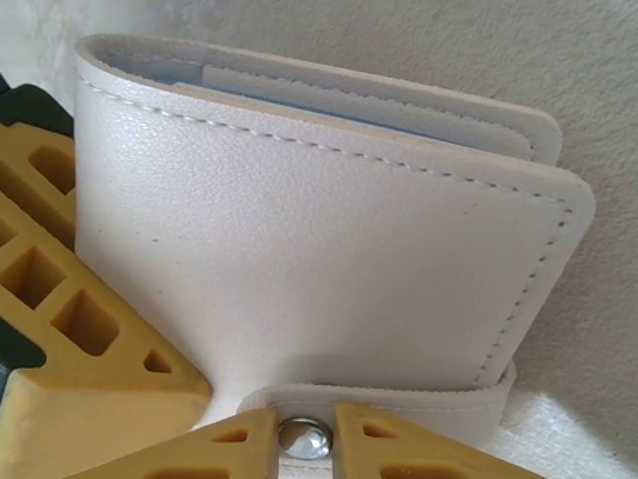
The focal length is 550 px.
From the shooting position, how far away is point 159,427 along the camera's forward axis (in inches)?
3.95

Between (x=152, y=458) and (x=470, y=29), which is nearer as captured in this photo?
(x=152, y=458)

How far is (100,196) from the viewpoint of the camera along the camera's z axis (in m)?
0.085

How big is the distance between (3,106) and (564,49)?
4.09 inches

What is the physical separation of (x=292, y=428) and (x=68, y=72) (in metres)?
0.194

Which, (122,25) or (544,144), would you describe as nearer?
(544,144)

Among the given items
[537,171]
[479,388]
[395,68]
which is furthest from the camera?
[395,68]

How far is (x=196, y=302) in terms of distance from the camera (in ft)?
0.303

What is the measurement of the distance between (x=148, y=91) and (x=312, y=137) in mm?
23

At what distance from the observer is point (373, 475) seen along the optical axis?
69mm

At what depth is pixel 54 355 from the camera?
3.24 inches

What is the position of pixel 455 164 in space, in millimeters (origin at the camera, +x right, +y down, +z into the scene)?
(18, -10, 72)

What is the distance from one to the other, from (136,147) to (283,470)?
64 millimetres

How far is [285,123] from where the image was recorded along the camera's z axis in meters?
0.073

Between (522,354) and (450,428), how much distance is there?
0.074 ft

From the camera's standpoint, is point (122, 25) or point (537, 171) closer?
point (537, 171)

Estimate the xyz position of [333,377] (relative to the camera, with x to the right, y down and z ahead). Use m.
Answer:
(0.002, 0.024, 0.093)

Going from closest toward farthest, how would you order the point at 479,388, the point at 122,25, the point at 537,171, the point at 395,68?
the point at 537,171
the point at 479,388
the point at 395,68
the point at 122,25

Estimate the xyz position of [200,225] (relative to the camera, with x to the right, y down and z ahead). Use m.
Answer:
(-0.018, -0.002, 0.083)

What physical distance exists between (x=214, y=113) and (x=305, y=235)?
2.2 centimetres

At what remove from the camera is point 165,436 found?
10.4cm

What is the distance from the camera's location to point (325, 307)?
86 millimetres

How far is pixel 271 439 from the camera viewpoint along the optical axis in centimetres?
8.2
